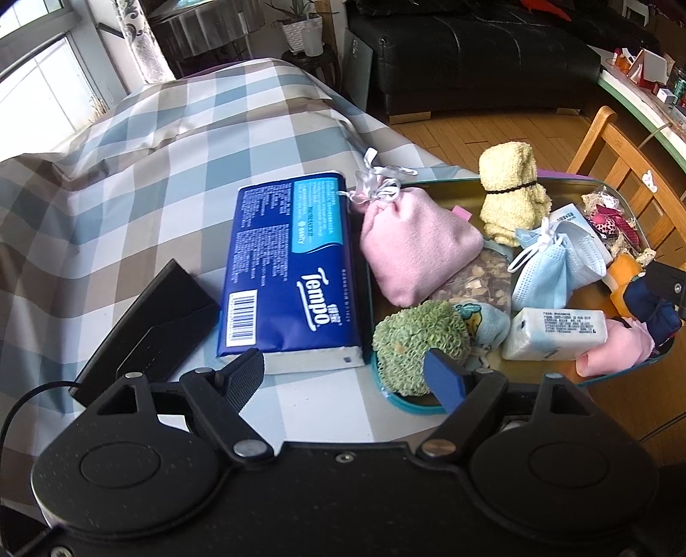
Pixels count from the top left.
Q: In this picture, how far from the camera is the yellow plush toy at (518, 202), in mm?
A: I'd say 231 mm.
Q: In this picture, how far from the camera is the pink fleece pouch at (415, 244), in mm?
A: I'd say 217 mm.
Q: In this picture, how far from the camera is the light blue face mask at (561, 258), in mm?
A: I'd say 195 mm.
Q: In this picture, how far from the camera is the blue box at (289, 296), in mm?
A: I'd say 204 mm.
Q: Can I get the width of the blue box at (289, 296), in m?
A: Just about 0.090 m.
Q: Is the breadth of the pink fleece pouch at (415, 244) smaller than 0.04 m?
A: No
